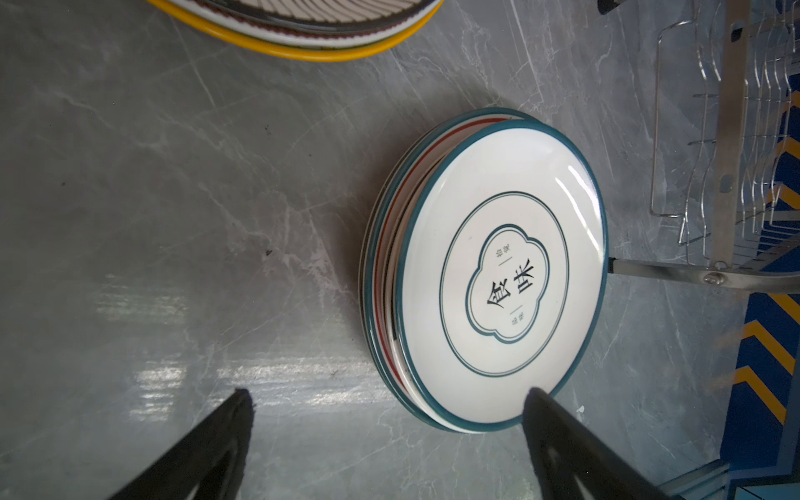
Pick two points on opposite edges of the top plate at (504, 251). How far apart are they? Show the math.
Real span: about 17.7 cm
Edges: (474, 430), (527, 121)
Apparent span = sqrt((527 - 474)^2 + (430 - 121)^2) = 314 px
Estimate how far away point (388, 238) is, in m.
0.141
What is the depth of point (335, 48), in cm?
11.7
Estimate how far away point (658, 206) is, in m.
0.331
